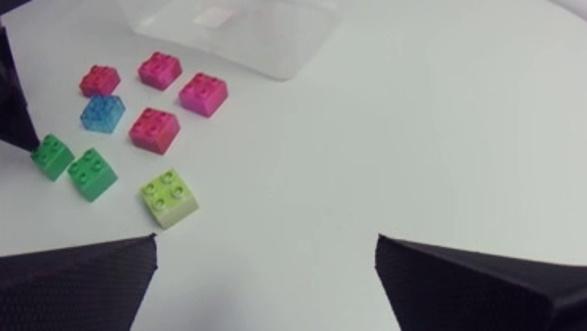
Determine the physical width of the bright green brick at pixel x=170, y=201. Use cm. 3.0 centimetres
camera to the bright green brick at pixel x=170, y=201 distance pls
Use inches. 9.7 inches
